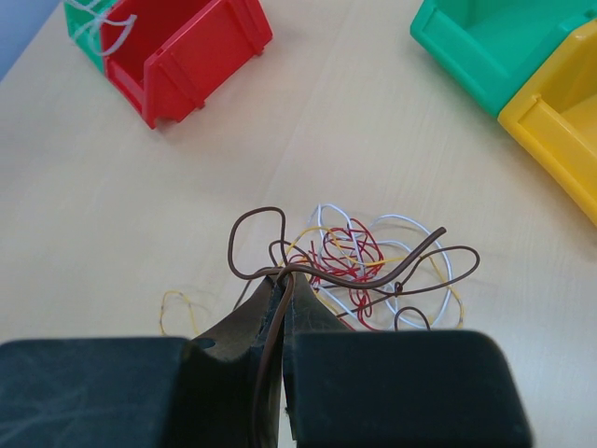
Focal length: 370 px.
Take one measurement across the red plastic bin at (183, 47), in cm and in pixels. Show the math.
Physical size: about 15.5 cm
Edges: (104, 63), (242, 63)
Size in pixels = 242 - 104 = 138 px
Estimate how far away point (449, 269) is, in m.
0.266
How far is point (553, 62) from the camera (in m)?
0.234
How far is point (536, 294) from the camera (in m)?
0.243
